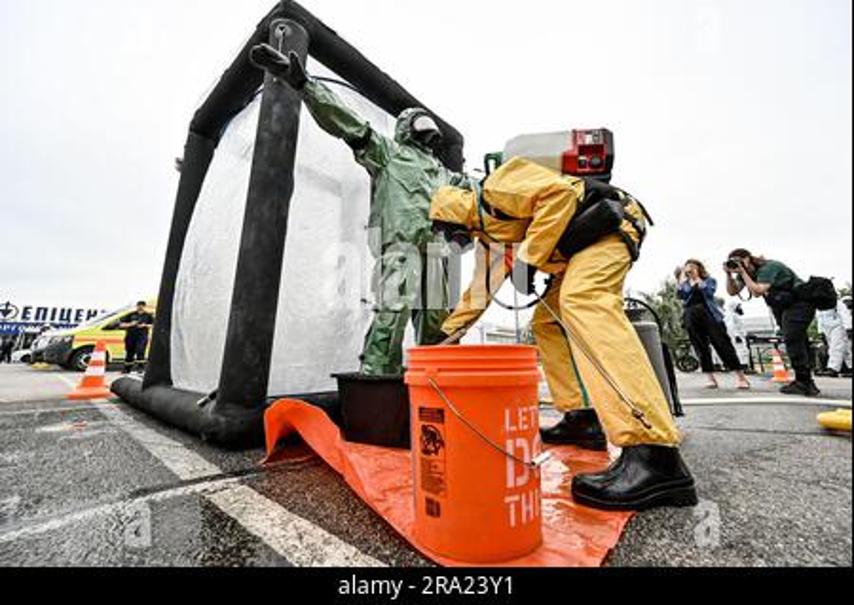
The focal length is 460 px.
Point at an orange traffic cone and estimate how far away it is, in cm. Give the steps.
Location: (93, 378)
Edges: (80, 401), (105, 346)
Span in the image = √((105 - 80)² + (401 - 346)²) = 60 px
Physical span ≈ 48.7 cm
Distance = focal length × physical span / span in the image = 460 × 48.7 / 60 = 373.4 cm
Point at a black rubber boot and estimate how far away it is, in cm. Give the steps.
Location: (638, 482)
Edges: (574, 492), (689, 475)
Span in the image = √((689 - 574)² + (492 - 475)²) = 116 px
Physical span ≈ 27.0 cm
Distance = focal length × physical span / span in the image = 460 × 27.0 / 116 = 107.1 cm
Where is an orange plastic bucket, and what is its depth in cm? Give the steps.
Location: (477, 452)
Edges: (469, 348), (482, 562)
Span in the image = √((482 - 469)² + (562 - 348)²) = 214 px
Physical span ≈ 40.5 cm
Distance = focal length × physical span / span in the image = 460 × 40.5 / 214 = 87.1 cm
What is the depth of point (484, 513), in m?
0.84
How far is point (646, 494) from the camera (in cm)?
104.6
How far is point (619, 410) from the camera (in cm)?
109.9
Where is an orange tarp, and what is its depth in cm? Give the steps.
Location: (397, 488)
Edges: (268, 435), (617, 537)
Span in the image = √((617 - 268)² + (537 - 435)²) = 364 px
Physical span ≈ 90.3 cm
Distance = focal length × physical span / span in the image = 460 × 90.3 / 364 = 114.1 cm
